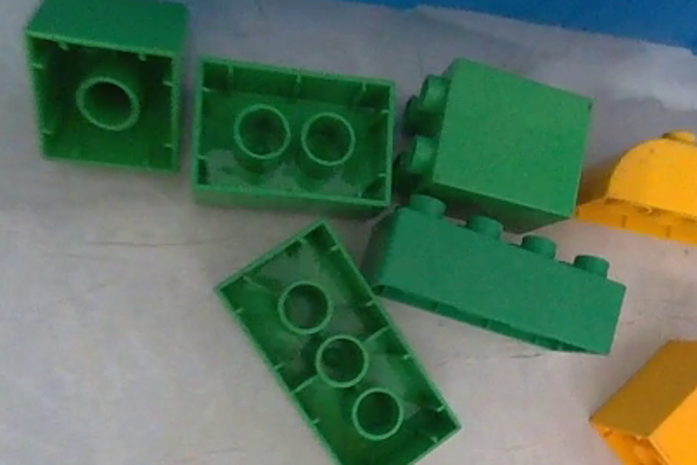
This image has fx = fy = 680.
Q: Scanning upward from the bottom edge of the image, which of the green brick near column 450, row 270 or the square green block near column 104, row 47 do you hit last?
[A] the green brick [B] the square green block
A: [B]
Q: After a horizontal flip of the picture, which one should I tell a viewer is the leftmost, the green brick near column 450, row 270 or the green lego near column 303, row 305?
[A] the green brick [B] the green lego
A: [A]
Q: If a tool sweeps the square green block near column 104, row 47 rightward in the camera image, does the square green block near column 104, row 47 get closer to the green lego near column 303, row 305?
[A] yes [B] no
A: [A]
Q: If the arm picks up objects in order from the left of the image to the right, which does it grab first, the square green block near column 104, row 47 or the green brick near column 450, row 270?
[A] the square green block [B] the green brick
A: [A]
